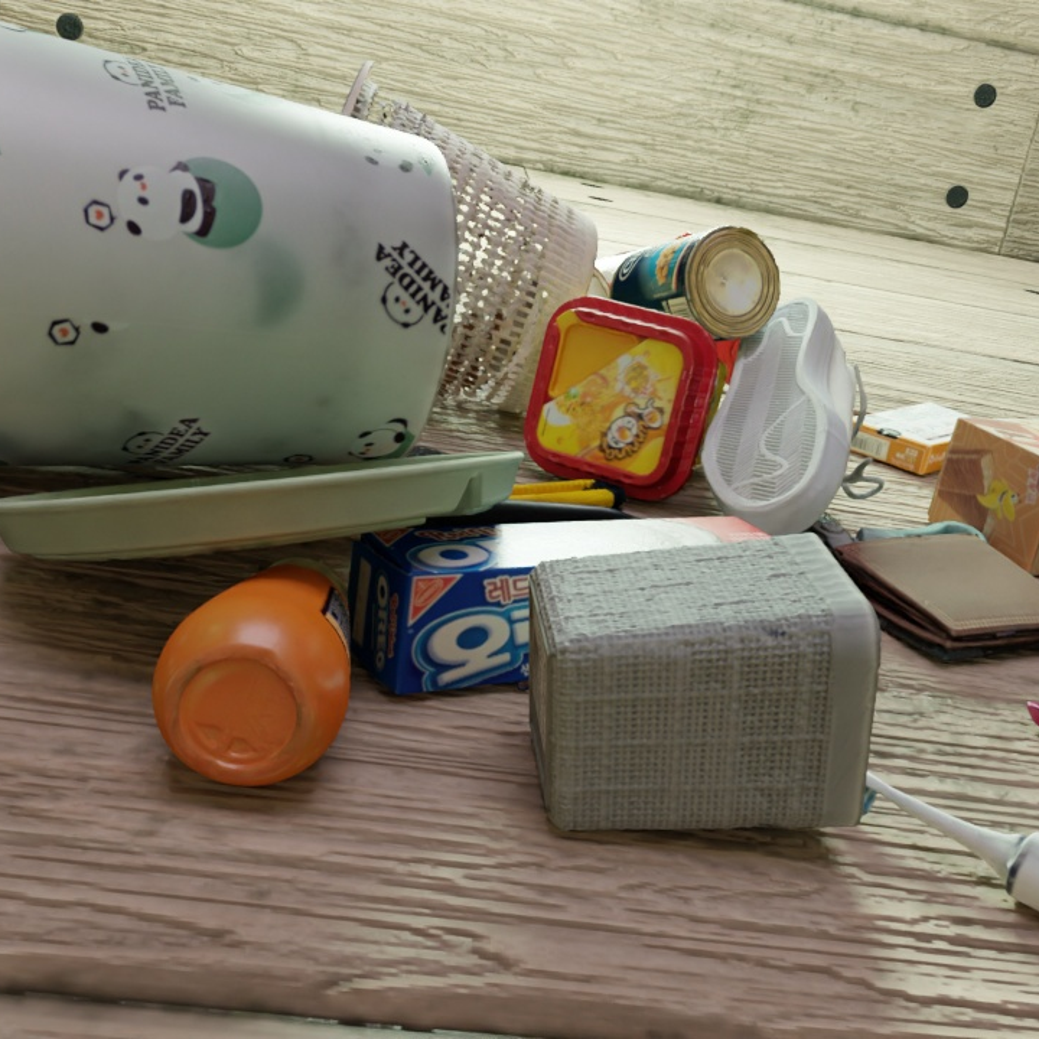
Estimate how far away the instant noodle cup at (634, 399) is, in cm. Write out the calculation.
Edge pixels: (675, 316), (629, 497)
Physical size ≈ 12.3 cm
Size in pixels = √((675 - 629)² + (497 - 316)²) = 187 px
Focal length ≈ 1320 px
Depth = focal length × physical size / size in pixels = 1320 × 12.3 / 187 = 86.8 cm
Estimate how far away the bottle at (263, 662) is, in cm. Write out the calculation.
Edge pixels: (265, 569), (265, 786)
Physical size ≈ 8.3 cm
Size in pixels = 786 - 569 = 217 px
Depth = focal length × physical size / size in pixels = 1320 × 8.3 / 217 = 50.5 cm
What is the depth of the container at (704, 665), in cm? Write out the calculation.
Edge pixels: (529, 682), (877, 682)
Physical size ≈ 13.0 cm
Size in pixels = 877 - 529 = 348 px
Depth = focal length × physical size / size in pixels = 1320 × 13.0 / 348 = 49.3 cm
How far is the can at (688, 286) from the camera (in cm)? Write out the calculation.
Edge pixels: (610, 298), (775, 260)
Physical size ≈ 11.6 cm
Size in pixels = √((775 - 610)² + (298 - 260)²) = 169 px
Depth = focal length × physical size / size in pixels = 1320 × 11.6 / 169 = 90.6 cm
